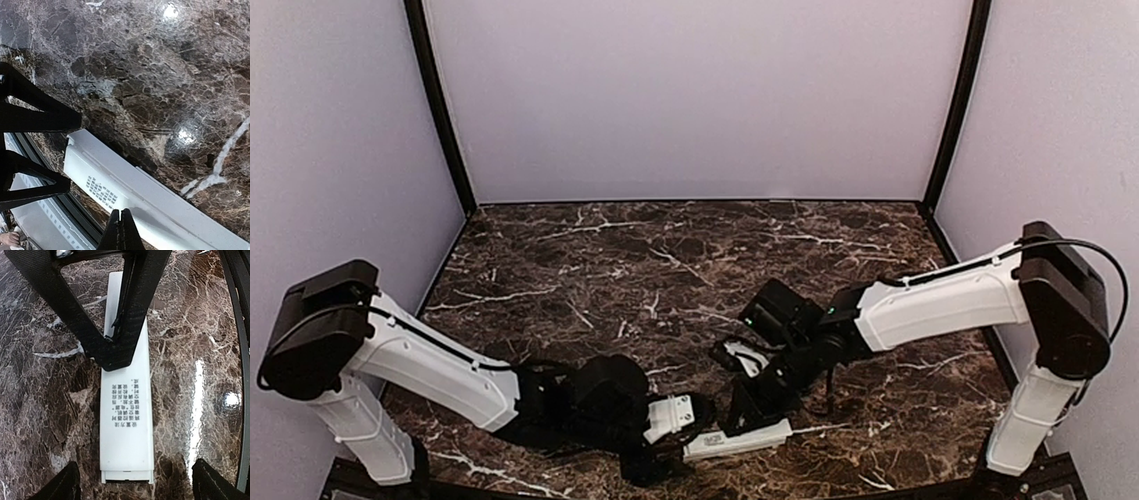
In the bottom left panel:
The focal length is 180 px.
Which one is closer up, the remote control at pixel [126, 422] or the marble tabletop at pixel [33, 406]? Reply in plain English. Depth-wise, of the remote control at pixel [126, 422] and the marble tabletop at pixel [33, 406], the nearer is the remote control.
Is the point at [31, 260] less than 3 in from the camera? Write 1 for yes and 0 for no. 1
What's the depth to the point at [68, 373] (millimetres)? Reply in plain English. From the viewpoint of this photo, the point at [68, 373] is 137 mm away.
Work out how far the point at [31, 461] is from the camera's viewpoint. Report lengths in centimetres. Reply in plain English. The point at [31, 461] lies at roughly 11.4 cm from the camera.
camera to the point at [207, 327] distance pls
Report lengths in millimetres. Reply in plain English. The point at [207, 327] appears at a camera distance of 142 mm.
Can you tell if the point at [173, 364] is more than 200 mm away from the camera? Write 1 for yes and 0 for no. 0
